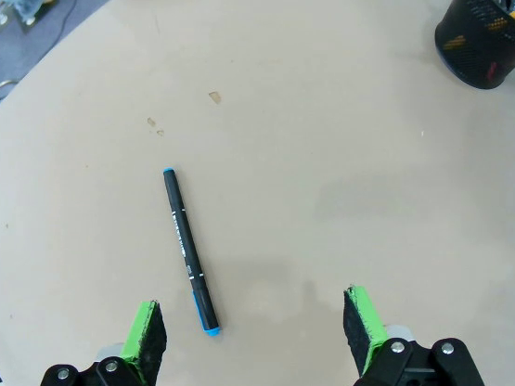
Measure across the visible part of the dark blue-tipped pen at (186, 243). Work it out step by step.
Actual size ~ 13.0 cm
Edge pixels: (165, 169), (213, 335)
Apparent size = sqrt((213 - 165)**2 + (335 - 169)**2) = 173 px
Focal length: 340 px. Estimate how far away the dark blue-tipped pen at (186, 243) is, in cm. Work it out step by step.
Depth = focal length * actual size / apparent size = 340 * 13.0 / 173 = 25.5 cm
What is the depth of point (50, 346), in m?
0.266
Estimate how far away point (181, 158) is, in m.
0.262
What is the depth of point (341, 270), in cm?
23.3
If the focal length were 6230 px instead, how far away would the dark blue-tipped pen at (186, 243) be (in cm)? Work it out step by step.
Depth = focal length * actual size / apparent size = 6230 * 13.0 / 173 = 468.2 cm
